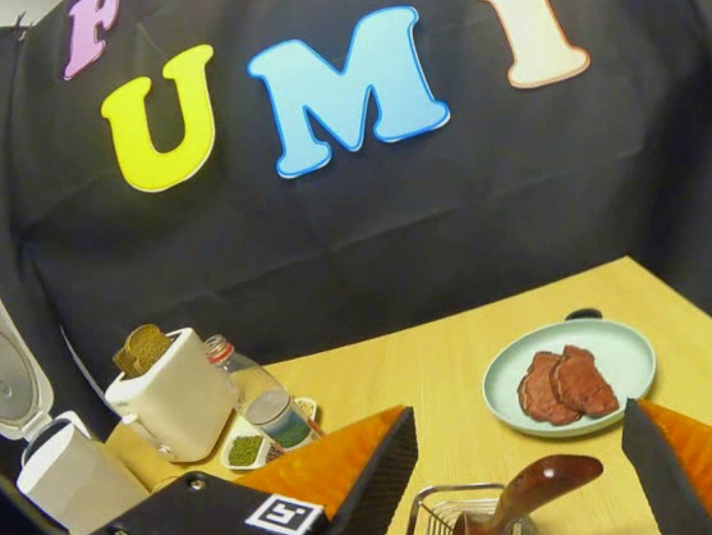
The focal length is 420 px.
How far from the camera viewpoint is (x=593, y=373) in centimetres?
37.7

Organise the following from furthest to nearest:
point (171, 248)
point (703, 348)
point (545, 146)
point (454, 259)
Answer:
point (171, 248) → point (454, 259) → point (545, 146) → point (703, 348)

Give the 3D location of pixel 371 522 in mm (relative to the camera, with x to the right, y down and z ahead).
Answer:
(-4, 79, 94)

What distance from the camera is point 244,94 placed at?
0.78 meters

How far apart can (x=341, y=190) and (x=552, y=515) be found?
67.9 centimetres

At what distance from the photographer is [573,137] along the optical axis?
2.030 feet

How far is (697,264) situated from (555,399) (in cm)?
46.3

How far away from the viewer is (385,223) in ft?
2.54

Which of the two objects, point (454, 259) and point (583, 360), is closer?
point (583, 360)

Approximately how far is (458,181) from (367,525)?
0.69 meters

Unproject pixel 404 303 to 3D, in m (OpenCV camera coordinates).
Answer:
(0.094, 0.081, 0.814)

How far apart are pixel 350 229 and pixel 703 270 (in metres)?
0.67

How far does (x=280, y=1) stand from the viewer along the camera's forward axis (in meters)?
0.71

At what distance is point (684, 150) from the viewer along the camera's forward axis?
1.686ft

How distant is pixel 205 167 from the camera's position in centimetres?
84.8

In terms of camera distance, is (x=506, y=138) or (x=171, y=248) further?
(x=171, y=248)

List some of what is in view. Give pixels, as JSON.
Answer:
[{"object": "wooden spoon", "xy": [511, 513]}]

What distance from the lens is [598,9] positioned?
531mm
